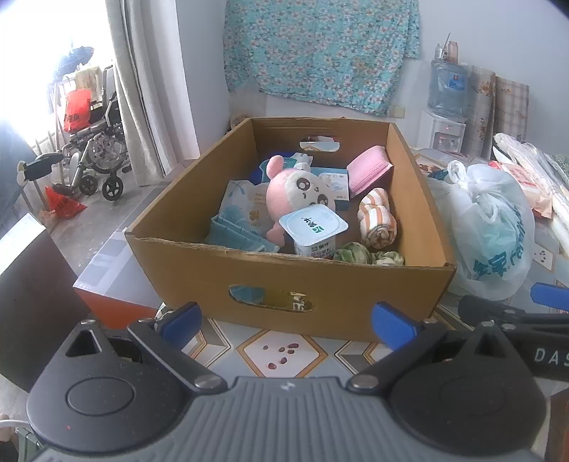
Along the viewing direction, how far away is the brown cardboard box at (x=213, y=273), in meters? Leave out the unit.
0.224
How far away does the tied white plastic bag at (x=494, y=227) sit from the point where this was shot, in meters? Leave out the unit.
0.256
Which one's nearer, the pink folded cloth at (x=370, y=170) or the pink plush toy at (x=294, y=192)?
pink plush toy
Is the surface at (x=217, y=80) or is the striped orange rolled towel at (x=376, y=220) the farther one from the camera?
surface at (x=217, y=80)
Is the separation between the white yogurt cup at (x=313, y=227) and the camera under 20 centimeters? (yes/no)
No
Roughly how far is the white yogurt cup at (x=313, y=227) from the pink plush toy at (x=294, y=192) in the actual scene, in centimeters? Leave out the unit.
5.7
